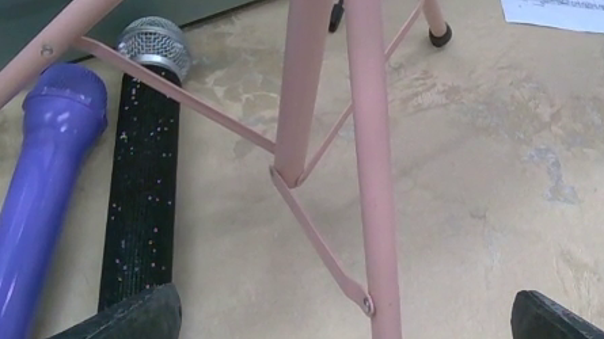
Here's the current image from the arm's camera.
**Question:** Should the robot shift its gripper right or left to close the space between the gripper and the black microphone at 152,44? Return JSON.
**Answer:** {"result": "left"}

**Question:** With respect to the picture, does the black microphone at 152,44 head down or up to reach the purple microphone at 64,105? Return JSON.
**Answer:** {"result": "down"}

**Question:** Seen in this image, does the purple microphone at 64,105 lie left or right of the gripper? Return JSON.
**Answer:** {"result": "left"}

